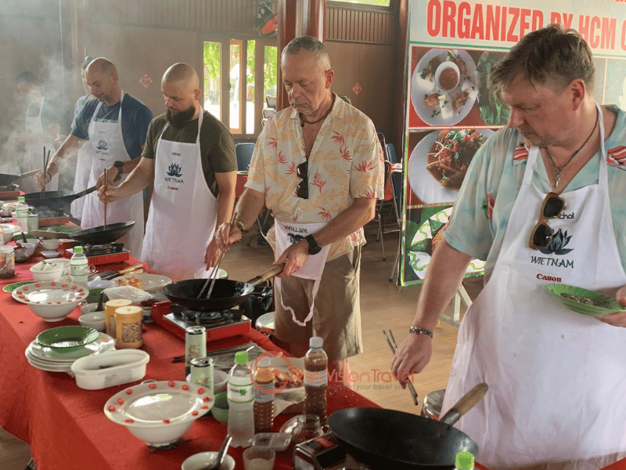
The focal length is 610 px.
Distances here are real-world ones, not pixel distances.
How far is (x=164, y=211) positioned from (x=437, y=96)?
5.96 ft

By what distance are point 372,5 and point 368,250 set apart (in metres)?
4.85

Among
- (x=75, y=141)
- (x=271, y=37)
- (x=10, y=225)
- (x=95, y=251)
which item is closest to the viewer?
(x=95, y=251)

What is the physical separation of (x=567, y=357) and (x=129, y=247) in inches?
135

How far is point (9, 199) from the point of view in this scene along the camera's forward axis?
5055 mm

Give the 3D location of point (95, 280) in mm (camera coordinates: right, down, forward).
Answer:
(-964, 199, 2707)

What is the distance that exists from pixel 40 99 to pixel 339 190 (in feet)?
21.6

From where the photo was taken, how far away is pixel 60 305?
2220 mm

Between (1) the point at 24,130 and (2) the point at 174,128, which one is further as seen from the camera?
(1) the point at 24,130

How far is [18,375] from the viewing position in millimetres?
2051

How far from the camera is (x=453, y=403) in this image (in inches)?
73.7

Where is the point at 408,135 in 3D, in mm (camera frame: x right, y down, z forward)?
(596, -620, 3788)

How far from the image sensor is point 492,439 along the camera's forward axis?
1716 millimetres

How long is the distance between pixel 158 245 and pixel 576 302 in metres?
2.75

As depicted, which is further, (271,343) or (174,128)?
(174,128)

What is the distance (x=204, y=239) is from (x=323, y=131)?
1.35 m

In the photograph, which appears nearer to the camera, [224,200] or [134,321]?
[134,321]

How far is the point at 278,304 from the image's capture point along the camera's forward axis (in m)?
2.85

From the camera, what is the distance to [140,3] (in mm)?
8785

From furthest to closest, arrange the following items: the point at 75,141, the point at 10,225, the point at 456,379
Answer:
the point at 75,141 > the point at 10,225 > the point at 456,379

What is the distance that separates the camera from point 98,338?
1.97 meters

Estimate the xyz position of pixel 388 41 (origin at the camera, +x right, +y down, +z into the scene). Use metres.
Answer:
(1.31, -3.34, 10.55)

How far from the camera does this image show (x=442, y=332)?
471 centimetres
